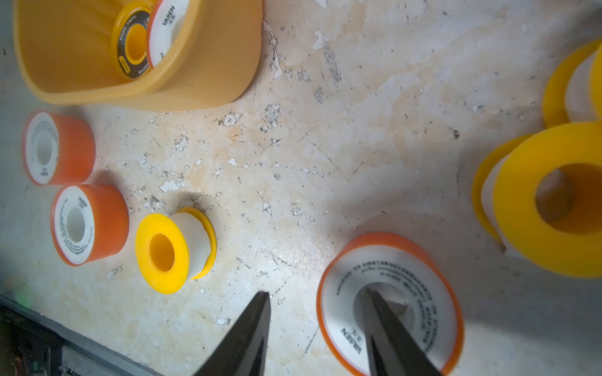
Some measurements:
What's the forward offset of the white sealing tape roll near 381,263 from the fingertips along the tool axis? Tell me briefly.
About 0.010 metres.
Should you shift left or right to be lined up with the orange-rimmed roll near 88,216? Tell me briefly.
Left, I think.
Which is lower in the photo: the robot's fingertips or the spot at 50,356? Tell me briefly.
In the photo, the spot at 50,356 appears lower than the robot's fingertips.
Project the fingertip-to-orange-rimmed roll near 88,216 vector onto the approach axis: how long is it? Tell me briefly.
About 0.091 metres along the axis.
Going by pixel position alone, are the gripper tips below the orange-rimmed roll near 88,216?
Yes.
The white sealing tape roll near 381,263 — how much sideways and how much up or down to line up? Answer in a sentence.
Move 0.033 metres to the right and 0.014 metres up to align with the white sealing tape roll near 381,263.
